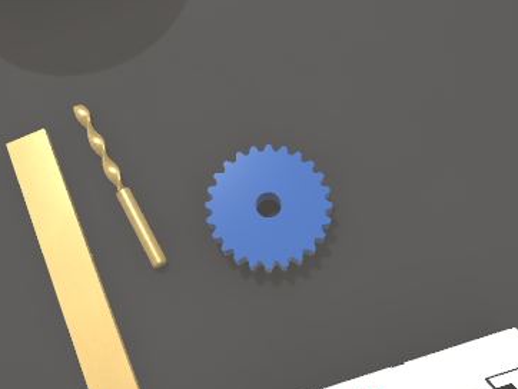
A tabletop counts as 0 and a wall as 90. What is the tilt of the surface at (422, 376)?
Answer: ~63 degrees.
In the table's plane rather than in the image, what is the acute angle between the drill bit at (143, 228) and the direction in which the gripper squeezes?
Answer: ~62 degrees.
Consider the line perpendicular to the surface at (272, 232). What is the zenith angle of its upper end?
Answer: ~0 degrees.
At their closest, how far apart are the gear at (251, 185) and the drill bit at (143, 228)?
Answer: ~2 cm.
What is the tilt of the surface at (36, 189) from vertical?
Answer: ~90 degrees.
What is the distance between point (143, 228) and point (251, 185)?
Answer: ~4 cm.
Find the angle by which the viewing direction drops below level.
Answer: ~76 degrees.
